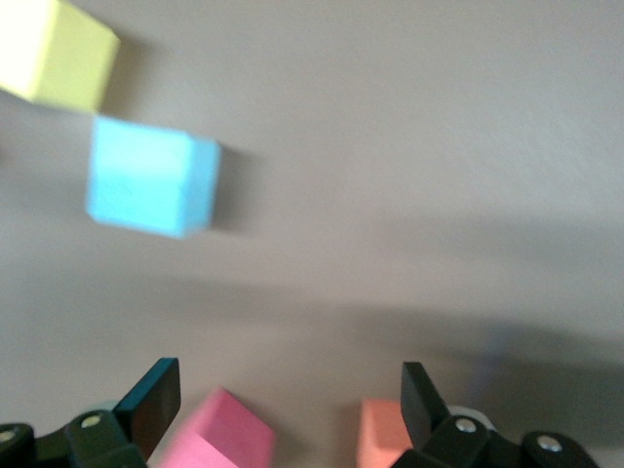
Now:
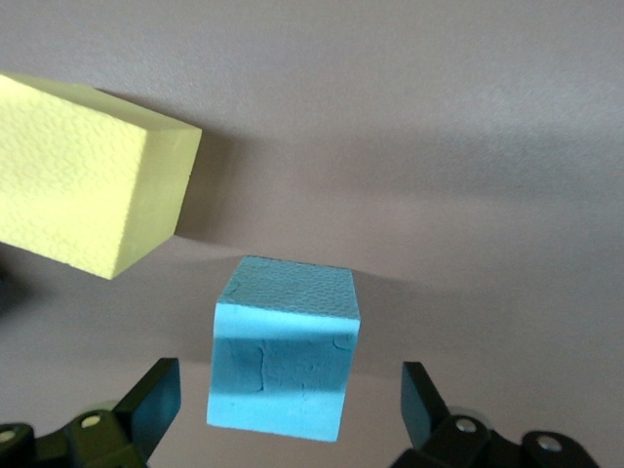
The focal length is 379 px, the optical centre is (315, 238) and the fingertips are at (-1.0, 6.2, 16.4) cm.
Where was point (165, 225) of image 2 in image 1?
[78, 96]
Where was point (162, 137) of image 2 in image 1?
[76, 17]
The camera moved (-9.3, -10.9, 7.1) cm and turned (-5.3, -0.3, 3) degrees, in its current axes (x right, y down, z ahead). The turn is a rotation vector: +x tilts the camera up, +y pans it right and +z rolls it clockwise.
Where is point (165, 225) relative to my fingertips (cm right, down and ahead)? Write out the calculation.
Same point in image 1: (78, 96)
Lens distortion: small
With the camera's turn undone = (78, 96) rotated by (5.3, 0.3, -3) degrees = (63, 68)
Disparity in y = 68 − 225 = -157 px
Pixels from centre = 68 − 238 = -170 px
Depth = (focal length × move down − pixels from centre × move ahead) ÷ disparity = (379 × (-10.9) − (-170) × 7.1) ÷ (-157) = (-4131.1 − (-1207)) ÷ (-157) = -2924.1 ÷ (-157) = 18.6 cm
Right of the camera = (x − centre x) × depth ÷ focal length = (165 − 315) × 18.6 ÷ 379 = -7.4 cm
Down from the camera = (y − centre y) × depth ÷ focal length = (225 − 238) × 18.6 ÷ 379 = -0.6 cm
From the fingertips = (right, down, depth) − fingertips = (-7.4, -0.6, 18.6) − (-1.0, 6.2, 16.4) = (-6.4, -6.8, 2.2) cm
Between the fingers? no
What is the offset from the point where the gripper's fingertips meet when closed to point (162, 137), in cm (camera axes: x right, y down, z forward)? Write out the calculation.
Same point in image 1: (76, 17)
Lens distortion: small
With the camera's turn undone = (76, 17) rotated by (5.3, 0.3, -3) degrees = (52, -18)
Disparity in y = -18 − 137 = -155 px
Pixels from centre = -18 − 238 = -256 px
Depth = (focal length × move down − pixels from centre × move ahead) ÷ disparity = (379 × (-10.9) − (-256) × 7.1) ÷ (-155) = (-4131.1 − (-1817.6)) ÷ (-155) = -2313.5 ÷ (-155) = 14.9 cm
Right of the camera = (x − centre x) × depth ÷ focal length = (162 − 315) × 14.9 ÷ 379 = -6.0 cm
Down from the camera = (y − centre y) × depth ÷ focal length = (137 − 238) × 14.9 ÷ 379 = -4.0 cm
From the fingertips = (right, down, depth) − fingertips = (-6.0, -4.0, 14.9) − (-1.0, 6.2, 16.4) = (-5.0, -10.2, -1.5) cm
Between the fingers? no
